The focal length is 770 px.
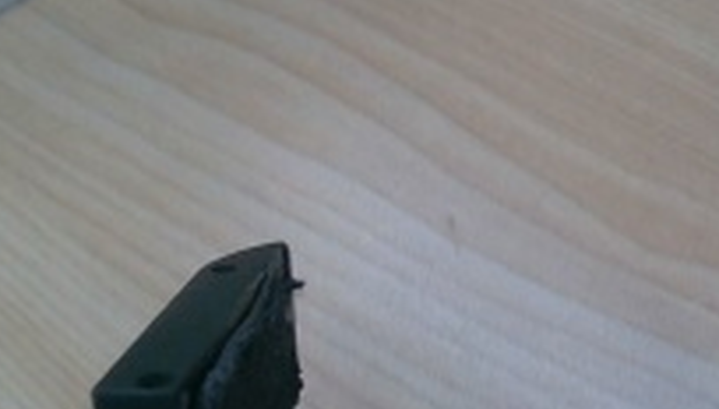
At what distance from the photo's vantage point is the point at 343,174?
0.564ft

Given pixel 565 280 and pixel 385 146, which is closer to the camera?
pixel 565 280

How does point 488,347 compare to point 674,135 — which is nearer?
point 488,347

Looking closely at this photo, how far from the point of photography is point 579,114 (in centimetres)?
17.9

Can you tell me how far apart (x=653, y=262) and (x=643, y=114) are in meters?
0.042

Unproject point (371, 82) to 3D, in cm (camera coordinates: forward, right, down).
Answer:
(18.8, 0.4, -2.9)

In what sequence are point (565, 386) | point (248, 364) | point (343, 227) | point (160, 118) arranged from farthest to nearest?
point (160, 118) → point (343, 227) → point (565, 386) → point (248, 364)

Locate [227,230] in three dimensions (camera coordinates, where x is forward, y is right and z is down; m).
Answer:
(0.165, -0.027, 0.006)

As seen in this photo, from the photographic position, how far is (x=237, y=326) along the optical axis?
0.258 ft

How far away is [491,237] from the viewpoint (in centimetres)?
16.0

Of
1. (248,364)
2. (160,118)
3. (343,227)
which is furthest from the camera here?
(160,118)

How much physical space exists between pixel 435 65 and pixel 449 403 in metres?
0.087

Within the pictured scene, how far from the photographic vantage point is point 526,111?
0.180 meters

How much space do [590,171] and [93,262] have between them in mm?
107

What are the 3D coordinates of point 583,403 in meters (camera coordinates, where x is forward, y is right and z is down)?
(0.138, 0.042, 0.037)

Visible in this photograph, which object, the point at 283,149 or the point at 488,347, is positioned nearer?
the point at 488,347

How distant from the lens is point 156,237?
0.165 m

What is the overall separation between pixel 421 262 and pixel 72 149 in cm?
8.2

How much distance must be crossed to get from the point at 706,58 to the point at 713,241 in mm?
57

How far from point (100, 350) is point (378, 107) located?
0.262ft

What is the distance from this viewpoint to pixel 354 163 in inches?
6.83

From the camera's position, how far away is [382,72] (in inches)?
7.45

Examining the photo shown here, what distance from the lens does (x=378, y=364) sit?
146 mm
